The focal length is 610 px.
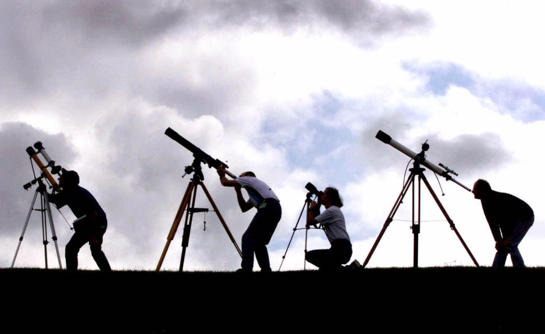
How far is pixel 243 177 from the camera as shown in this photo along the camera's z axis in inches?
458

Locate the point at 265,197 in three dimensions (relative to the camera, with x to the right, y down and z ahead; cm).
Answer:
(-12, 57, 1142)

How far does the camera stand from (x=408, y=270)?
1033 cm

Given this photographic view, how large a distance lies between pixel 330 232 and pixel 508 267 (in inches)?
128

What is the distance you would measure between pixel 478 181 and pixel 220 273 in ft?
18.8

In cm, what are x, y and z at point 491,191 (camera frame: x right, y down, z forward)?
(441, 50, 1234)

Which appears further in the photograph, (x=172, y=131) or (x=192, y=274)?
(x=172, y=131)

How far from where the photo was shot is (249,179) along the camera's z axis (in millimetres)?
11586

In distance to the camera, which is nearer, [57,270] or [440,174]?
[57,270]

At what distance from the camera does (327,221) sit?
11.5m

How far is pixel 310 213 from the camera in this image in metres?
12.2

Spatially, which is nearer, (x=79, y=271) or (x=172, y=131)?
(x=79, y=271)

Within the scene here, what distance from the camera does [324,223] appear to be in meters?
11.5

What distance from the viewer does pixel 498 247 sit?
479 inches

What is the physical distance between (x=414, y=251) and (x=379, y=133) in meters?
2.81

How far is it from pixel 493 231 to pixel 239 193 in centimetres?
513

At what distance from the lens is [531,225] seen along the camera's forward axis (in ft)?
39.5

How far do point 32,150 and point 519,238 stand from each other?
36.7 ft

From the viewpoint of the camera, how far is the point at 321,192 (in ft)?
42.7

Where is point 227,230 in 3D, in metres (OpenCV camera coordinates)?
(-0.95, 1.35, 13.04)

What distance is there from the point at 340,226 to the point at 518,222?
3515mm
